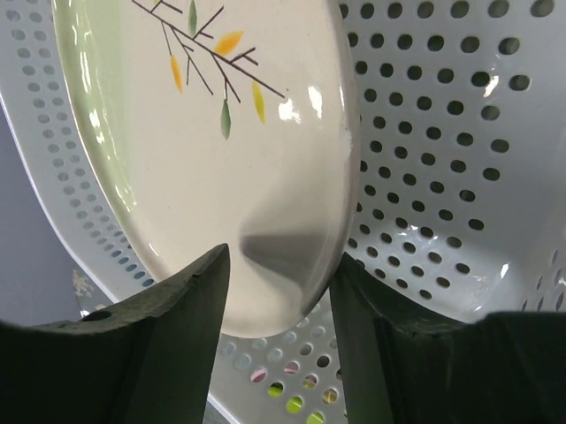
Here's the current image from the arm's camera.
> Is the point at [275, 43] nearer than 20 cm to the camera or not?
Yes.
